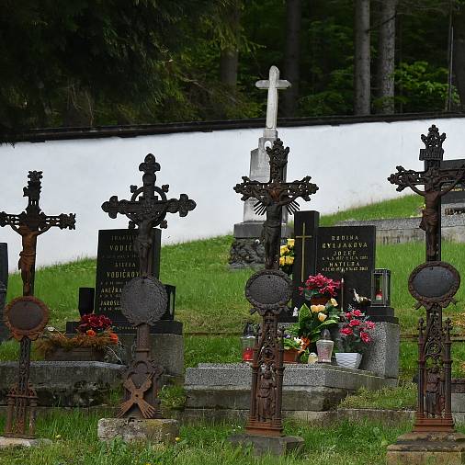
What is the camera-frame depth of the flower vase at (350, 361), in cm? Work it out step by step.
Edges: (335, 360), (361, 360)
Actual size across the line of sight ≈ 29.9 cm
Apparent size = 361 - 335 = 26 px
Focal length ≈ 1200 px
Depth = focal length · actual size / apparent size = 1200 · 29.9 / 26 = 1380.0 cm
